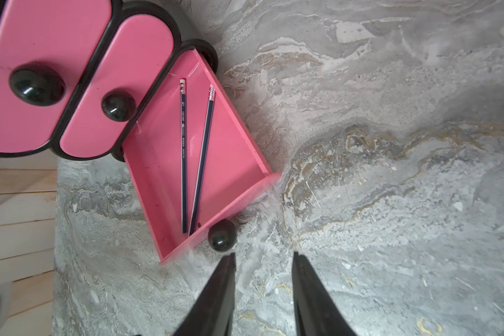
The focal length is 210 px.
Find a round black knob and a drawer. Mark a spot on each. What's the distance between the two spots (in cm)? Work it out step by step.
Round black knob: pixel (37, 85), depth ≈ 15.8 cm
Drawer: pixel (136, 58), depth ≈ 20.6 cm
Gap across the image ≈ 6.0 cm
Depth gap = 20.6 − 15.8 = 4.8 cm
Distance = √(gap across the image² + depth gap²) = √(6.0² + 4.8²) = 7.7 cm
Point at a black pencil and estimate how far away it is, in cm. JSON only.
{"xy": [183, 82], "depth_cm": 28.4}
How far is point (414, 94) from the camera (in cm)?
17.3
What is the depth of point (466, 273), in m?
0.148
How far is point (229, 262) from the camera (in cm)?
7.8
